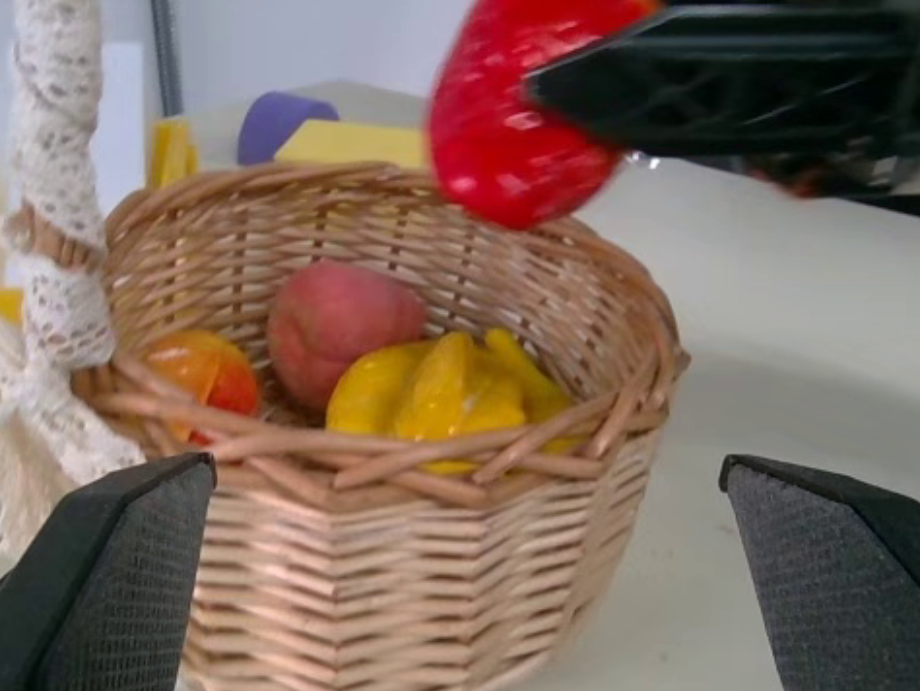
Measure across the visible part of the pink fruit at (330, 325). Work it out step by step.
Physical size ≈ 6.4 cm
Edge pixels: (271, 367), (395, 280)
Apparent size = √((395 - 271)² + (367 - 280)²) = 151 px
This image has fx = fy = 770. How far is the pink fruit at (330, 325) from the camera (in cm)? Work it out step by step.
Depth = focal length × physical size / apparent size = 770 × 6.4 / 151 = 32.6 cm
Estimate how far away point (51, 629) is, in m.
0.06
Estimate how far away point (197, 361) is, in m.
0.27
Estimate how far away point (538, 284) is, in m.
0.32
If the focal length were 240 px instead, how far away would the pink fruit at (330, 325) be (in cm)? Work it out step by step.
Depth = focal length × physical size / apparent size = 240 × 6.4 / 151 = 10.2 cm
